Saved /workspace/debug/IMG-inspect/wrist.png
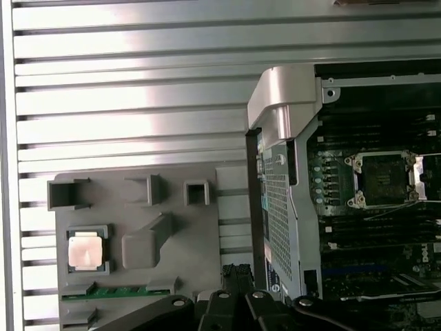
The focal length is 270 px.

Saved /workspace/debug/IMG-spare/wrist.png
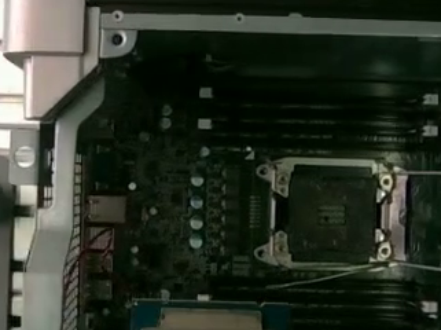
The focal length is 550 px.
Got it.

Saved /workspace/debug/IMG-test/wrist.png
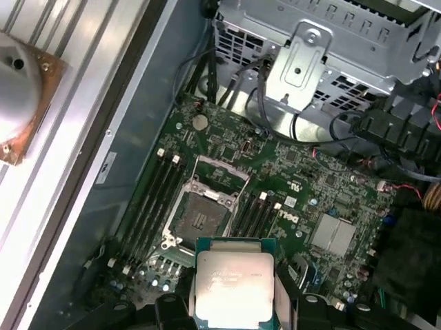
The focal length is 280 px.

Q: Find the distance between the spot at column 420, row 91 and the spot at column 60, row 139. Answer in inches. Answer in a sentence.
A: The distance of the spot at column 420, row 91 from the spot at column 60, row 139 is about 17 in.
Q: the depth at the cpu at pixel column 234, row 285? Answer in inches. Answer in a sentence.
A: From the viewpoint of this photo, the cpu at pixel column 234, row 285 is 6 in away.
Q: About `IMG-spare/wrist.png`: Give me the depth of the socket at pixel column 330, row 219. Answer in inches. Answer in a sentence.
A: The distance between the lens and the socket at pixel column 330, row 219 is 15 in.
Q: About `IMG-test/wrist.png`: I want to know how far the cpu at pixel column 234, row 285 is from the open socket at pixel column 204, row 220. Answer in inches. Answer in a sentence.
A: The straight-line distance between the cpu at pixel column 234, row 285 and the open socket at pixel column 204, row 220 is 8 in.
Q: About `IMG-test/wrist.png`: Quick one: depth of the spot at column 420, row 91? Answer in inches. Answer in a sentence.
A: Looking through the camera, the spot at column 420, row 91 is about 11 in away.
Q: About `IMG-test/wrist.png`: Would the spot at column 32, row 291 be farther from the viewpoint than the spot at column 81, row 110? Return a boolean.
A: false
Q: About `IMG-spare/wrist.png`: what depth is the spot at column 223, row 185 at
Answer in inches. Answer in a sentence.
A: The spot at column 223, row 185 has a depth from the camera of 15 in.
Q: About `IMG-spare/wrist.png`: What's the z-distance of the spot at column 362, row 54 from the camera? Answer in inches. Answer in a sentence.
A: The z-distance from the camera to the spot at column 362, row 54 is 12 in.
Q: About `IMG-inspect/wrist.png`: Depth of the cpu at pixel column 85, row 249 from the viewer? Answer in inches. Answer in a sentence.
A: By my estimate, the cpu at pixel column 85, row 249 is 14 in from the camera.
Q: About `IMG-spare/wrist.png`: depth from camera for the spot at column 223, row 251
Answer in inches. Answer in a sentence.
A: The picture puts the spot at column 223, row 251 at a depth of 14 in.
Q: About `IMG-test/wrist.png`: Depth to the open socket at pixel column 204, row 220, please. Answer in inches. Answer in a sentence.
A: The range from the camera to the open socket at pixel column 204, row 220 is 14 in.
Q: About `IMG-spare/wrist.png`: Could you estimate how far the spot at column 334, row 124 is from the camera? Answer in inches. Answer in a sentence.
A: From the lens, the spot at column 334, row 124 is about 15 in away.
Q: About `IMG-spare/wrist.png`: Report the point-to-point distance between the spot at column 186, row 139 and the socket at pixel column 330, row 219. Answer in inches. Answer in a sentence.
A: The real-world distance between the spot at column 186, row 139 and the socket at pixel column 330, row 219 is approximately 4 in.
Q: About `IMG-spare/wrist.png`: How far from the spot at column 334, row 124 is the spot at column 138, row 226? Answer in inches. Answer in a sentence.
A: The estimated distance from the spot at column 334, row 124 to the spot at column 138, row 226 is 6 in.
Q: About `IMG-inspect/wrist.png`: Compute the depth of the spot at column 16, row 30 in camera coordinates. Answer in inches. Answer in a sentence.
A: By my estimate, the spot at column 16, row 30 is 15 in from the camera.
